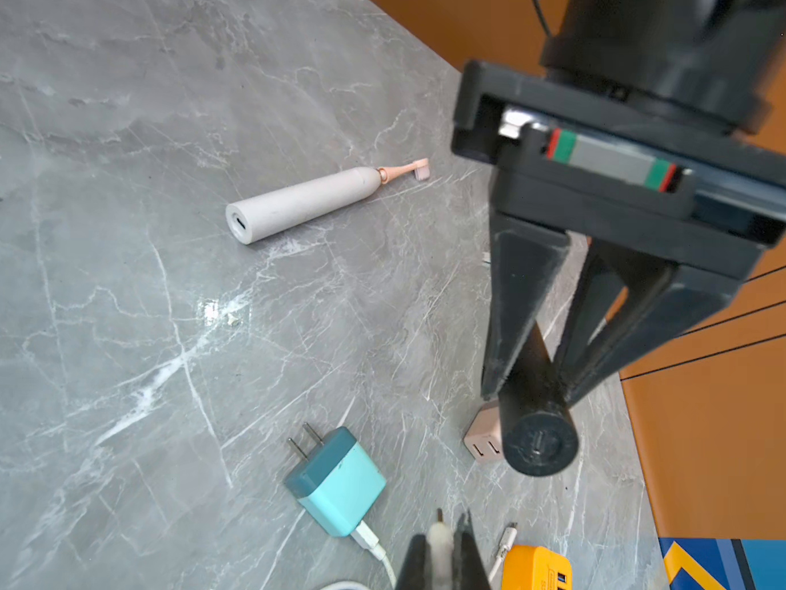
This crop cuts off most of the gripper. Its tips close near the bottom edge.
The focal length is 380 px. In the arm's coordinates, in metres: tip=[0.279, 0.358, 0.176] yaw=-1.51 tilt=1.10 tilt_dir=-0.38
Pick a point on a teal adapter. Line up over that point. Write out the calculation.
Teal adapter: pixel (338, 482)
Where the gripper would land: (248, 549)
Offset right in the image ≈ 0.033 m
Offset up in the image ≈ 0.032 m
Image right, in the arm's axes = (cos(yaw), sin(yaw)) = (cos(-1.51), sin(-1.51)) = (0.061, -0.998)
Image up, in the arm's axes = (-sin(yaw), cos(yaw)) = (0.998, 0.061)
Move = offset right * image right + offset up * image up = 0.033 * (0.061, -0.998) + 0.032 * (0.998, 0.061) = (0.034, -0.031) m
New position = tip + move = (0.279, 0.358) + (0.034, -0.031) = (0.313, 0.327) m
Distance to move = sqrt(0.034^2 + (-0.031)^2) = 0.046 m
Lined up before moving (within 0.02 m)? 0.046 >= 0.02, so no
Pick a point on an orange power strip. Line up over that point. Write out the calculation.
Orange power strip: pixel (536, 587)
Where the gripper would land: (248, 549)
Offset right in the image ≈ 0.201 m
Offset up in the image ≈ -0.023 m
Image right, in the arm's axes = (cos(yaw), sin(yaw)) = (cos(-1.51), sin(-1.51)) = (0.061, -0.998)
Image up, in the arm's axes = (-sin(yaw), cos(yaw)) = (0.998, 0.061)
Move = offset right * image right + offset up * image up = 0.201 * (0.061, -0.998) + (-0.023) * (0.998, 0.061) = (-0.011, -0.202) m
New position = tip + move = (0.279, 0.358) + (-0.011, -0.202) = (0.268, 0.156) m
Distance to move = sqrt((-0.011)^2 + (-0.202)^2) = 0.202 m
Lined up before moving (within 0.02 m)? 0.202 >= 0.02, so no
